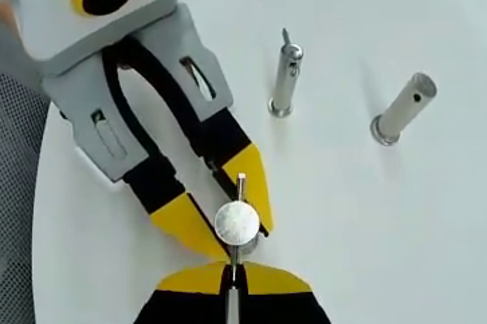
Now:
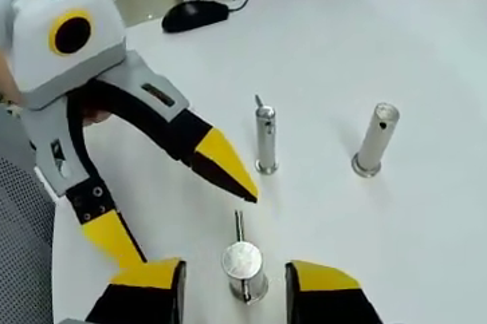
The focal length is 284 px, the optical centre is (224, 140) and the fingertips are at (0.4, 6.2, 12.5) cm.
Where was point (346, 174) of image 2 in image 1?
[363, 136]
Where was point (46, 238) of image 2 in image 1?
[35, 145]
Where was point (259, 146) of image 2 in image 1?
[277, 84]
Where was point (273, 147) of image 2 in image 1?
[291, 90]
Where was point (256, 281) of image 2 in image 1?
[247, 245]
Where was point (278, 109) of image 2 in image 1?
[305, 47]
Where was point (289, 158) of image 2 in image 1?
[305, 104]
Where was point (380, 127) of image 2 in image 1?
[413, 99]
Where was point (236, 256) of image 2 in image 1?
[231, 217]
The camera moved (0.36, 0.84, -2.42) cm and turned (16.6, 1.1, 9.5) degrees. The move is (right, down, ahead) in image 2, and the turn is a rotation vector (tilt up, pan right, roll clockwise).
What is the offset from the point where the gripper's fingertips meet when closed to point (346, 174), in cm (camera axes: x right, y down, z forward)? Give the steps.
Match in image 1: (363, 136)
Lens distortion: too large to triangulate
Depth ~ 22.0 cm
Right of the camera ~ 10.2 cm
Down from the camera ~ 2.9 cm
From the fingertips = (right, down, depth) - fingertips = (10.2, 2.9, 22.0) - (0.4, 6.2, 12.5) = (9.8, -3.3, 9.5) cm
Between the fingers? no
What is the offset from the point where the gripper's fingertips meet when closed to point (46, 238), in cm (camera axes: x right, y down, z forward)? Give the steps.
Match in image 1: (35, 145)
Lens distortion: too large to triangulate
Depth ~ 22.8 cm
Right of the camera ~ -17.7 cm
Down from the camera ~ 9.8 cm
From the fingertips = (right, down, depth) - fingertips = (-17.7, 9.8, 22.8) - (0.4, 6.2, 12.5) = (-18.1, 3.6, 10.3) cm
Between the fingers? no
